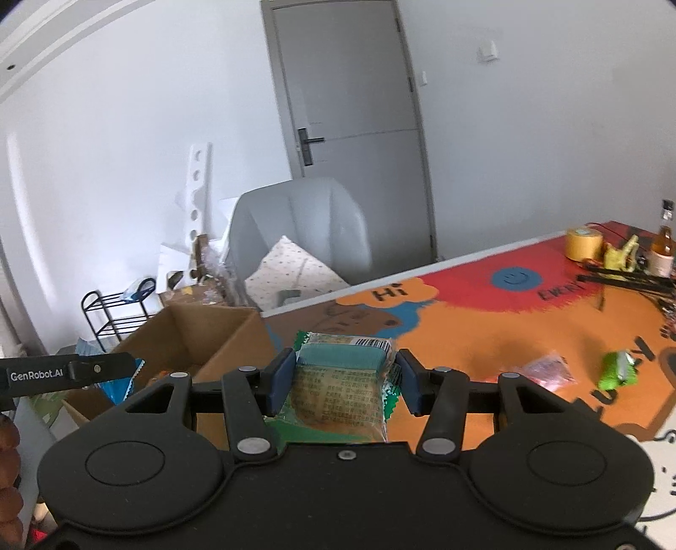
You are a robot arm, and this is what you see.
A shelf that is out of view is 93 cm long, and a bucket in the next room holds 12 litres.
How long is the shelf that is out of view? 93 cm
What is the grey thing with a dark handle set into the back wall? A door
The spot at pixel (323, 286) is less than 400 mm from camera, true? No
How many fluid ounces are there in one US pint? 16 fluid ounces
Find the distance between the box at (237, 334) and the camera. ~282 mm
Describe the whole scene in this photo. A black gripper holds a clear plastic packet with green edges in front of a table with a bright, cartoon-like covering. Small packets, a bottle and a roll of yellow tape lie on the table, and an open cardboard box is on the left. Behind them are a grey chair, pale walls and a closed door.
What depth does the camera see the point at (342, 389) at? ~116 mm
